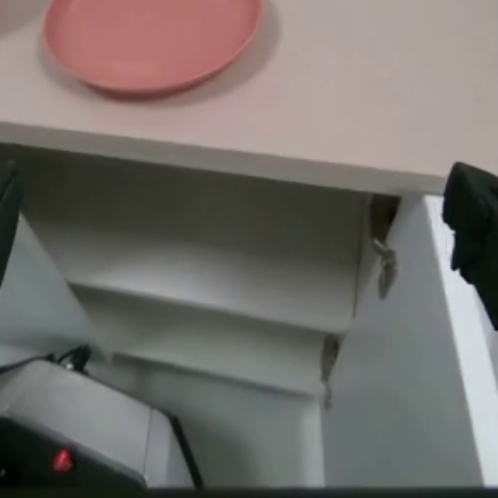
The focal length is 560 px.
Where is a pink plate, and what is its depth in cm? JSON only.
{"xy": [154, 16], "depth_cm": 44.3}
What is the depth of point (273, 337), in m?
0.903
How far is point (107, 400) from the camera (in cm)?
84.9
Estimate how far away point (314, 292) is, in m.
0.673
